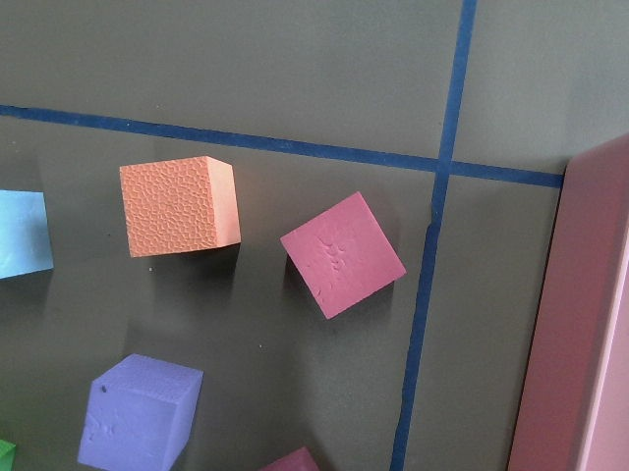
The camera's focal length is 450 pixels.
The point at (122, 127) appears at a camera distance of 35.5 centimetres.
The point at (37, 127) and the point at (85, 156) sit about 4.6 centimetres from each other.
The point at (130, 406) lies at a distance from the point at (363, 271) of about 18.1 centimetres.
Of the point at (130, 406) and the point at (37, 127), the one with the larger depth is the point at (37, 127).
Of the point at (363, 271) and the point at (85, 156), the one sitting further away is the point at (85, 156).
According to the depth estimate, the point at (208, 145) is 35.1 centimetres from the camera.
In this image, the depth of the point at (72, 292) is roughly 36.6 centimetres.
